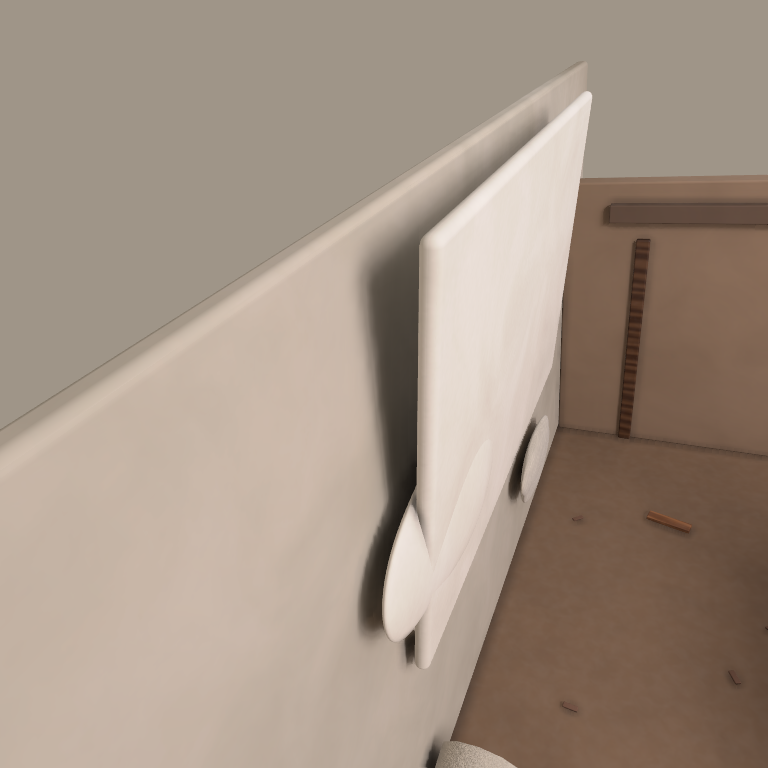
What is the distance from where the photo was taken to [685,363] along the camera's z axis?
299.4 cm

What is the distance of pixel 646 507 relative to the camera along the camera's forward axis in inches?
112.80

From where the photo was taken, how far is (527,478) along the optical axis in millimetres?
2353

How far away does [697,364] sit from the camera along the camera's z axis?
2972 mm

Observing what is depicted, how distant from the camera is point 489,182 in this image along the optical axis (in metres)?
1.157

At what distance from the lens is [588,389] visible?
3278 mm

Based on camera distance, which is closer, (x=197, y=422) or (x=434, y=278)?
(x=197, y=422)

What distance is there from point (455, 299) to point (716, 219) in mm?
2075

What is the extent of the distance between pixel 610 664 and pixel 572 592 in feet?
1.092

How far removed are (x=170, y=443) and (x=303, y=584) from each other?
0.424 m

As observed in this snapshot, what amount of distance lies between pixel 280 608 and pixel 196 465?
0.335 m

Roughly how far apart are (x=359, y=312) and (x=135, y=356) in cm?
48.6

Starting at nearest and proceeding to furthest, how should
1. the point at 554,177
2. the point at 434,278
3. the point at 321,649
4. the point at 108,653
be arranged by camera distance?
the point at 108,653
the point at 434,278
the point at 321,649
the point at 554,177

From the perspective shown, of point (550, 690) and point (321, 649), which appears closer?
point (321, 649)

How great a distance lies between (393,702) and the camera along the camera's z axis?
4.855ft

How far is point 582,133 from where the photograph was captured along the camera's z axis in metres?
2.045

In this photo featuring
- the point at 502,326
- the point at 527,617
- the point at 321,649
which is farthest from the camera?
the point at 527,617

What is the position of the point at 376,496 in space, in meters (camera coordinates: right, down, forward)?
(-0.015, 0.226, 1.241)

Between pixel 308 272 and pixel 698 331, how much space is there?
2537 mm

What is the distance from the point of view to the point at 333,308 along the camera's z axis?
0.994m

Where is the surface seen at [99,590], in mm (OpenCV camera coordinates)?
(-288, 209, 625)

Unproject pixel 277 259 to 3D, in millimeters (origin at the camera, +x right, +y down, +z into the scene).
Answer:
(-153, -179, 886)
